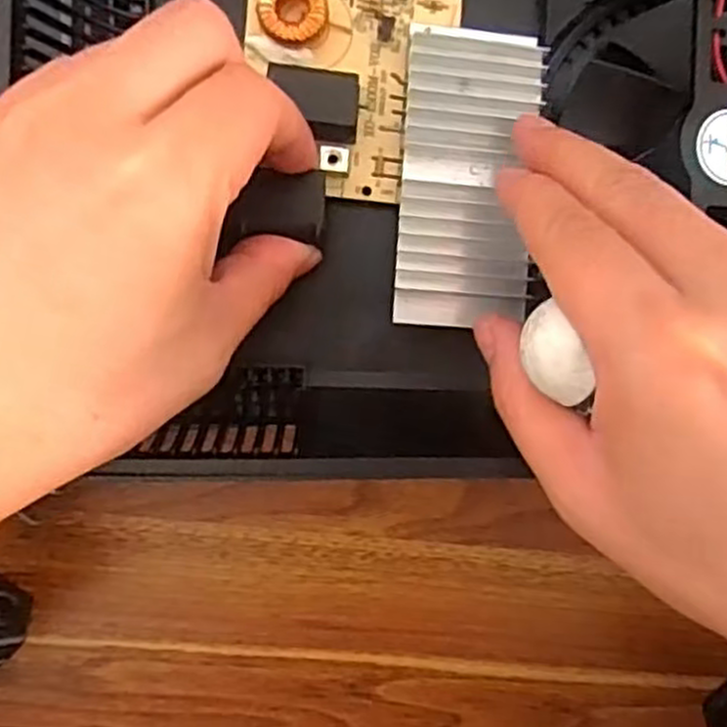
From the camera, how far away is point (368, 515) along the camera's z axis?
12.11 inches

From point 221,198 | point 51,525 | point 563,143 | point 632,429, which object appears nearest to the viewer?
point 632,429

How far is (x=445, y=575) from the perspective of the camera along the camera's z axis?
0.307m

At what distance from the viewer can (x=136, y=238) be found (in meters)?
0.182

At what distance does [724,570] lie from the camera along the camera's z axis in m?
0.174

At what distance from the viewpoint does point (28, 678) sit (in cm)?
30.6

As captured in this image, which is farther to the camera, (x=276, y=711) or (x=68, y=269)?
(x=276, y=711)

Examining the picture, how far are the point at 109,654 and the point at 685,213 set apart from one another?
0.848 ft

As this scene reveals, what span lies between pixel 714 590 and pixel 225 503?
0.614 feet

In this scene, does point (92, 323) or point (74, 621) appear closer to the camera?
point (92, 323)

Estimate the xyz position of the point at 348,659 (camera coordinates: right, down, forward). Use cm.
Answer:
(-0.5, 11.6, 30.8)

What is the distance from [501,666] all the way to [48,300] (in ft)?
0.736

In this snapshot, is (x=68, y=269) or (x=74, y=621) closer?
(x=68, y=269)

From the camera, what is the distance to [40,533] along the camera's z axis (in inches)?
12.08

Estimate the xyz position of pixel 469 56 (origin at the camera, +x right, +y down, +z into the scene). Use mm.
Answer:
(36, -103, 258)

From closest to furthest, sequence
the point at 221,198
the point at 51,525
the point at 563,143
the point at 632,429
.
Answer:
1. the point at 632,429
2. the point at 221,198
3. the point at 563,143
4. the point at 51,525

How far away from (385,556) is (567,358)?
0.144 meters

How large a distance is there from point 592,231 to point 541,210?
17mm

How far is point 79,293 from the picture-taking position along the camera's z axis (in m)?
0.181

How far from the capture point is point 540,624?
1.011 ft

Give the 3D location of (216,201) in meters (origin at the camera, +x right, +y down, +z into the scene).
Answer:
(-0.034, -0.039, 0.191)

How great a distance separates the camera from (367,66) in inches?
10.44

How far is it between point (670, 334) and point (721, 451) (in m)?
0.028
